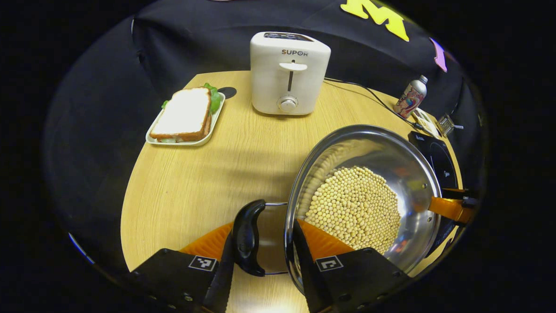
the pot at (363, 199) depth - 18.1 centimetres
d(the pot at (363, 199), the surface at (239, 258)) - 18.0 centimetres
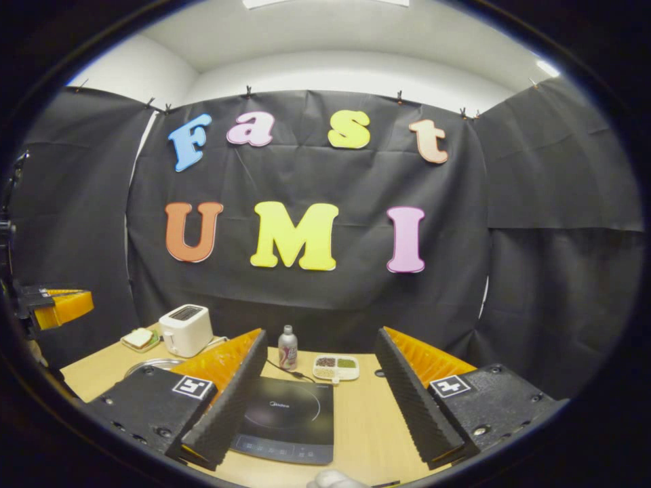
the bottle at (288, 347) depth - 63.9 centimetres
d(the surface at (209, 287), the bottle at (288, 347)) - 52.9 centimetres
